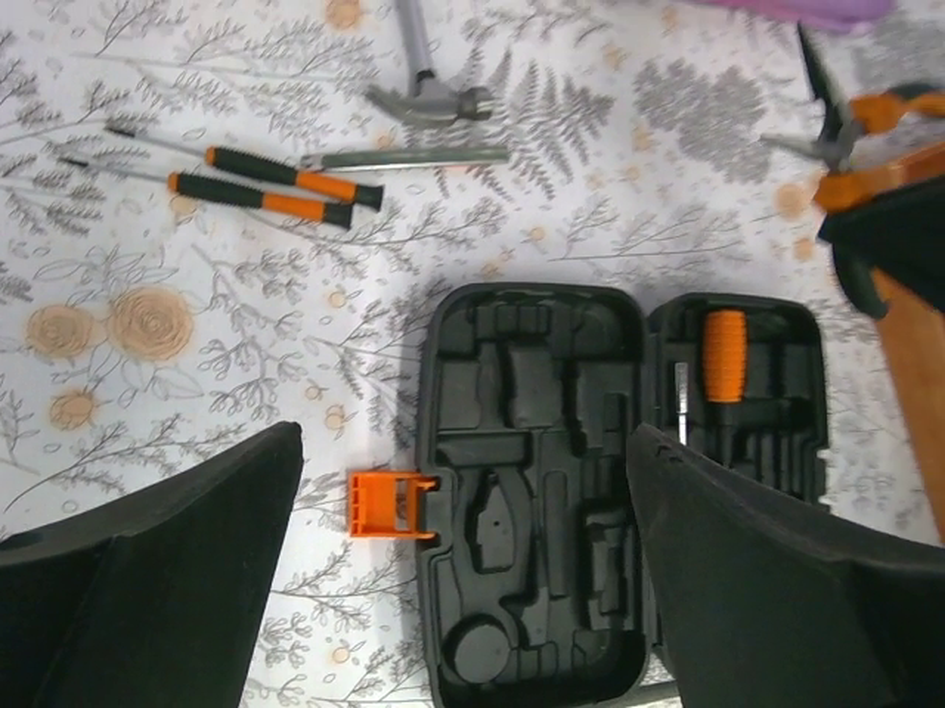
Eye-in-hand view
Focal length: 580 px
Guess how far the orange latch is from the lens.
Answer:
326mm
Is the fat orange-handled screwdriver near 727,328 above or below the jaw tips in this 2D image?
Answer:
above
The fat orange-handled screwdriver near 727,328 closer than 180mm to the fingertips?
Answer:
no
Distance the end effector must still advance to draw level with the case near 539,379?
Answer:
127mm
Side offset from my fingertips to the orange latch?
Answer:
50mm to the left
